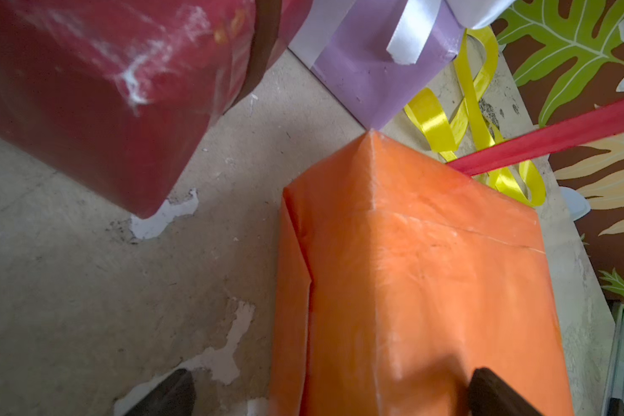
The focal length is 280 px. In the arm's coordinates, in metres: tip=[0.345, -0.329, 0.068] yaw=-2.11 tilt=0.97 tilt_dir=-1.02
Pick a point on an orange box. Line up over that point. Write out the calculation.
Orange box: at (414, 281)
Spot straight below the gripper: (336, 385)
Gap right in the picture ≈ 0.019 m
Gap up in the picture ≈ 0.031 m
Picture right, in the arm's axes = (cos(yaw), sin(yaw)) = (cos(-2.11), sin(-2.11)) = (-0.513, -0.858)
Picture up, in the arm's axes = (-sin(yaw), cos(yaw)) = (0.858, -0.513)
Move = gap right × picture right + gap up × picture up = 0.019 × (-0.513, -0.858) + 0.031 × (0.858, -0.513) = (0.017, -0.032) m
New position = tip + move = (0.345, -0.329) + (0.017, -0.032) = (0.362, -0.361) m
Length of the move = √(0.017² + (-0.032)²) = 0.036 m
Lined up before moving (within 0.02 m)? 0.036 ≥ 0.02, so no
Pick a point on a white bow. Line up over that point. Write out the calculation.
White bow: at (414, 14)
Spot straight below the gripper: (336, 385)
Gap right in the picture ≈ 0.030 m
Gap up in the picture ≈ 0.158 m
Picture right, in the arm's axes = (cos(yaw), sin(yaw)) = (cos(-2.11), sin(-2.11)) = (-0.513, -0.858)
Picture up, in the arm's axes = (-sin(yaw), cos(yaw)) = (0.858, -0.513)
Move = gap right × picture right + gap up × picture up = 0.030 × (-0.513, -0.858) + 0.158 × (0.858, -0.513) = (0.120, -0.107) m
New position = tip + move = (0.345, -0.329) + (0.120, -0.107) = (0.465, -0.436) m
Length of the move = √(0.120² + (-0.107)²) = 0.161 m
Lined up before moving (within 0.02 m)? 0.161 ≥ 0.02, so no
